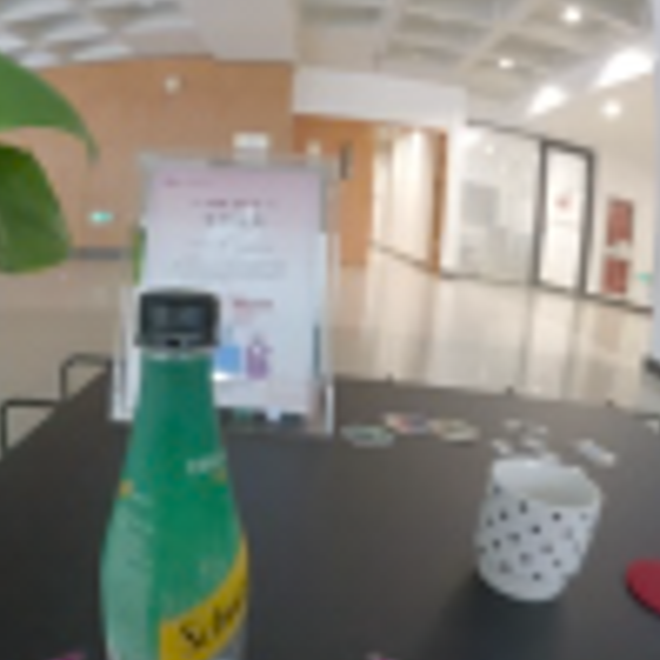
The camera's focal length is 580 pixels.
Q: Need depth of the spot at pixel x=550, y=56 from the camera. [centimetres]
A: 601.3 cm, roughly.
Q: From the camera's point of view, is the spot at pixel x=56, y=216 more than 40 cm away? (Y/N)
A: Y
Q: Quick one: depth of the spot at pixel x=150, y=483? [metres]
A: About 0.202 m from the camera.
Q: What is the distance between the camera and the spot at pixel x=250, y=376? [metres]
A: Roughly 0.656 m.
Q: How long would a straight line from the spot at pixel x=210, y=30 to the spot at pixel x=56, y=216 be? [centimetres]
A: Close to 595.3 cm.
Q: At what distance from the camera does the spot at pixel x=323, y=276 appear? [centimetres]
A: 68.4 cm.
